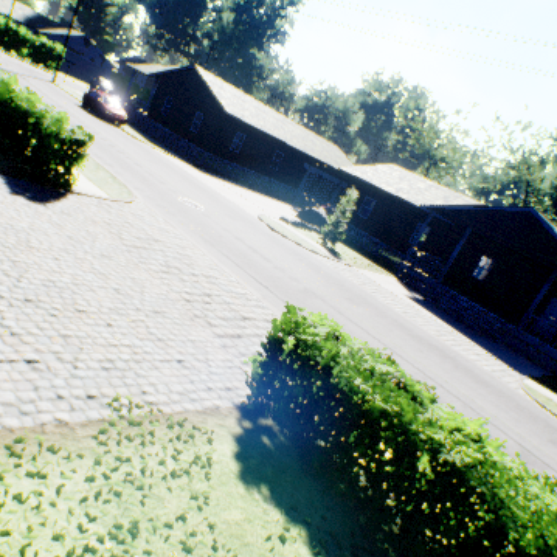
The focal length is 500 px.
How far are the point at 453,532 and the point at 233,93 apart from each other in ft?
138

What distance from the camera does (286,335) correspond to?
8.31m

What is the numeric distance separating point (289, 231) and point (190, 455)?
21.8 metres

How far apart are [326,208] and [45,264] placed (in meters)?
36.1

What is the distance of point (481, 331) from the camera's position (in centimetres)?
2512

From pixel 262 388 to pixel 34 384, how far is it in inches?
129

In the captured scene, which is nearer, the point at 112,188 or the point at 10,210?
the point at 10,210

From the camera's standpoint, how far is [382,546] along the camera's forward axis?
6.31 meters

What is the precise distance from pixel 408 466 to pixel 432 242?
98.9ft

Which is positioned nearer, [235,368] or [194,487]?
[194,487]

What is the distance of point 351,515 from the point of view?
21.7 ft

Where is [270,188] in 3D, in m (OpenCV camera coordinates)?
(-0.82, -8.86, 49.51)

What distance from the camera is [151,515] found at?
16.5 ft

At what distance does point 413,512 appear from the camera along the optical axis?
5922mm

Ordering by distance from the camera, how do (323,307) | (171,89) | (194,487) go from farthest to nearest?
(171,89) > (323,307) > (194,487)

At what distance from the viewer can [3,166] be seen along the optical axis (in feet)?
46.5

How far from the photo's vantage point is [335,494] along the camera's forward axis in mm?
6664

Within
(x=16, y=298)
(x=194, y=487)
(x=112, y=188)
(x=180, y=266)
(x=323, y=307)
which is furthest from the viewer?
(x=112, y=188)

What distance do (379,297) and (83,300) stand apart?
15.5 m

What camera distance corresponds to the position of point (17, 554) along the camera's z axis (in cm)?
401

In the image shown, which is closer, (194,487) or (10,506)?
(10,506)

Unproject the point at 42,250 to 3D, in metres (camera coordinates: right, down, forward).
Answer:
(-4.79, -0.56, 9.98)

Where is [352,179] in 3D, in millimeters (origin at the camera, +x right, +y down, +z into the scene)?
(5799, -7744, 39408)
